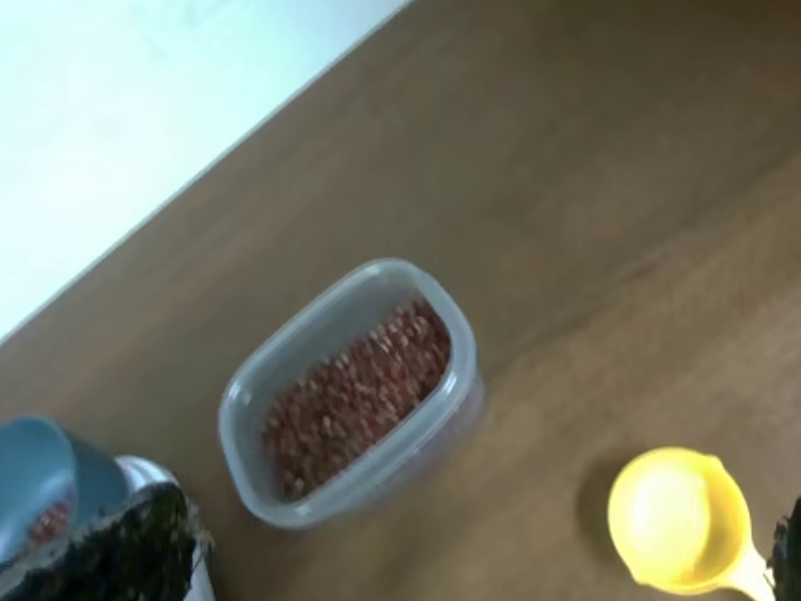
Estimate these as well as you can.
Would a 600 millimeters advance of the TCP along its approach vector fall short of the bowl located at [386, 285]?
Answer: Nope
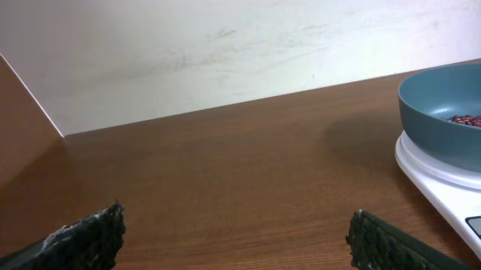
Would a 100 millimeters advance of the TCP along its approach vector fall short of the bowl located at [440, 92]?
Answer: Yep
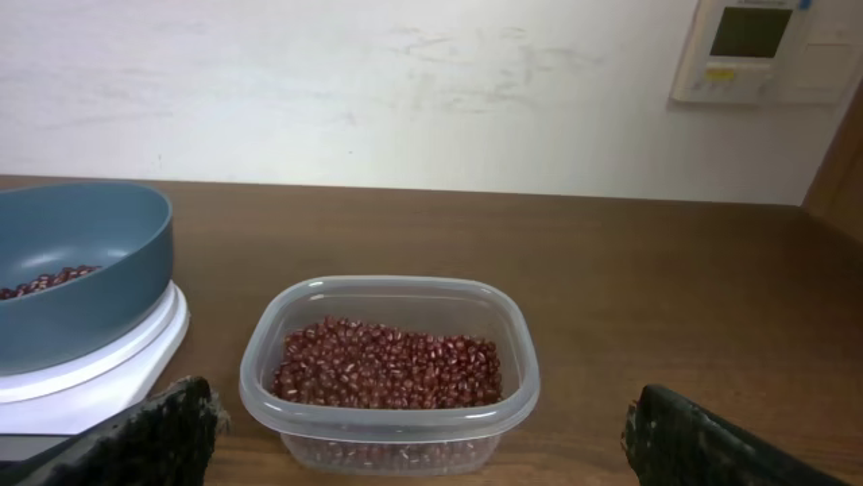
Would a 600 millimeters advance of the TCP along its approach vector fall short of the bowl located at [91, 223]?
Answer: Nope
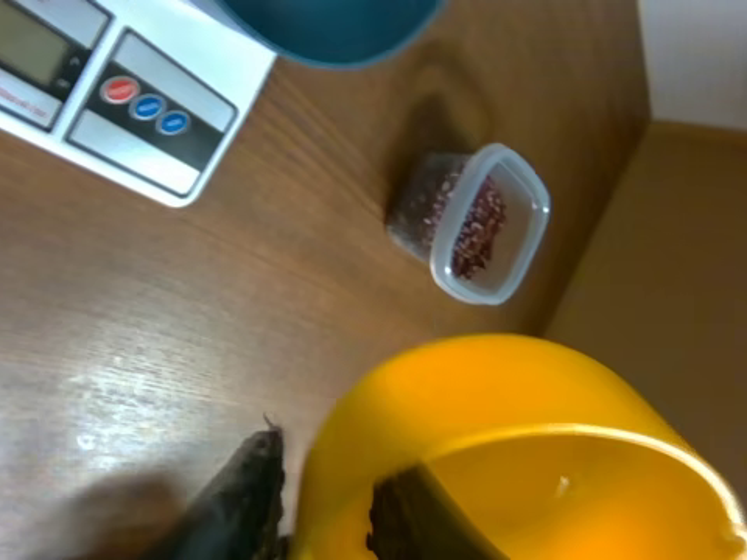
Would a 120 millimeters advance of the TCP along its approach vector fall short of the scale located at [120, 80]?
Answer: Yep
